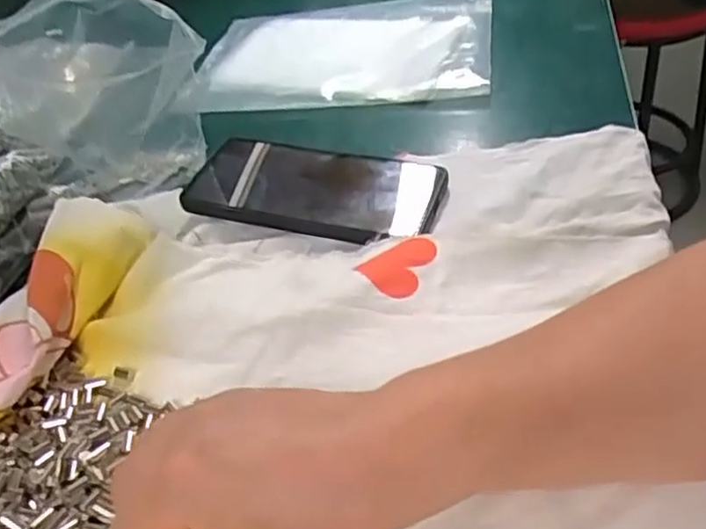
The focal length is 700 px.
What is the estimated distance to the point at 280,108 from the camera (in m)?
0.57

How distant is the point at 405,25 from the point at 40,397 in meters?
0.44

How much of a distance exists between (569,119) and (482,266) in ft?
0.55

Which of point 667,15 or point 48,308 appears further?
point 667,15

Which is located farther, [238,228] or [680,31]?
[680,31]

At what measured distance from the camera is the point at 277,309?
0.37 m

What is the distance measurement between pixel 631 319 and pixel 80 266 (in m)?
0.29

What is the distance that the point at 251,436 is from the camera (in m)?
0.24

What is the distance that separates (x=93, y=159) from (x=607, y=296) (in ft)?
1.24

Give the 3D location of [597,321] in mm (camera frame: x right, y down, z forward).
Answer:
(97, 23, 280)

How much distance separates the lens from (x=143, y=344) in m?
0.38

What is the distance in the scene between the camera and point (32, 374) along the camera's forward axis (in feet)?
1.14

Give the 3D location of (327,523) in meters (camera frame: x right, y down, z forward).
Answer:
(-0.008, 0.085, 0.228)

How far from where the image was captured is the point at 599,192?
16.70 inches

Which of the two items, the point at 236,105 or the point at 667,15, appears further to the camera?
the point at 667,15

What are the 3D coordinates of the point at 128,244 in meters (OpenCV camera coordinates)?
(-0.133, -0.012, 0.416)

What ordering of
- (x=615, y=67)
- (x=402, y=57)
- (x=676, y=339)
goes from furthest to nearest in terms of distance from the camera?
(x=402, y=57)
(x=615, y=67)
(x=676, y=339)

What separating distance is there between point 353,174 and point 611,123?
0.18m

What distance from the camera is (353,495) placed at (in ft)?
0.76

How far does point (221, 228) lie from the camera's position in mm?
448

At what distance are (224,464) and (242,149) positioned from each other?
302 millimetres

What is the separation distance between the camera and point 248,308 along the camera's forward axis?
377 mm

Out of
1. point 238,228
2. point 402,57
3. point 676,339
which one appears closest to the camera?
point 676,339
